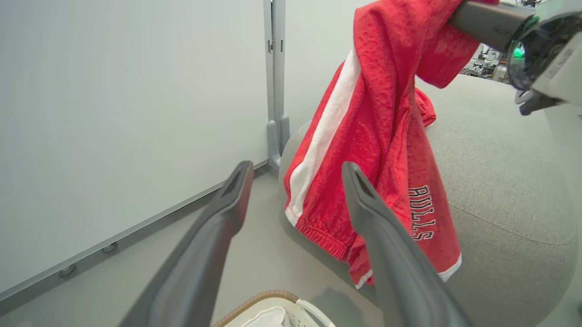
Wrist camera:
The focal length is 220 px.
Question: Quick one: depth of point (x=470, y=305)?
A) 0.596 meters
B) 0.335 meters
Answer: B

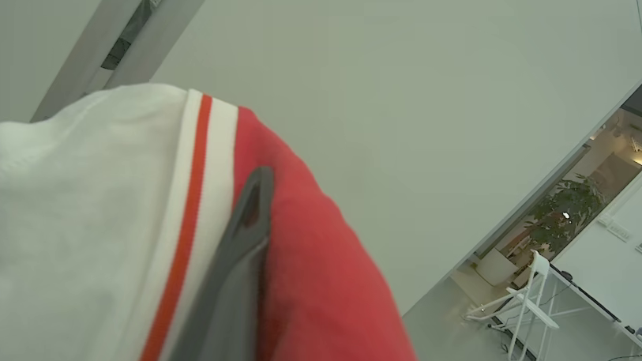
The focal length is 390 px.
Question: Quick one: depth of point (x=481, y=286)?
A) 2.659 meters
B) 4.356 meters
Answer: B

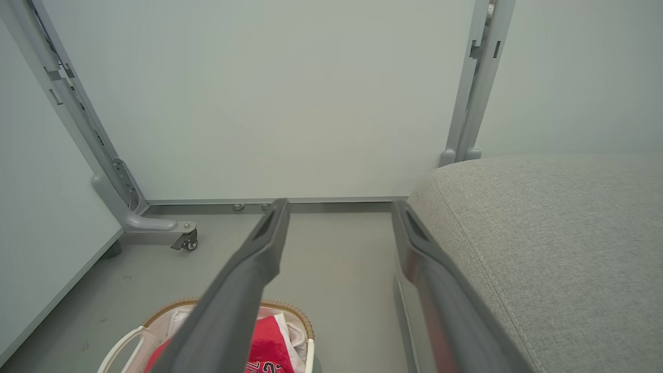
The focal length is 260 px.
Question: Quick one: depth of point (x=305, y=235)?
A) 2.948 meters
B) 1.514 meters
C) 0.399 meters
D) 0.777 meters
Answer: D

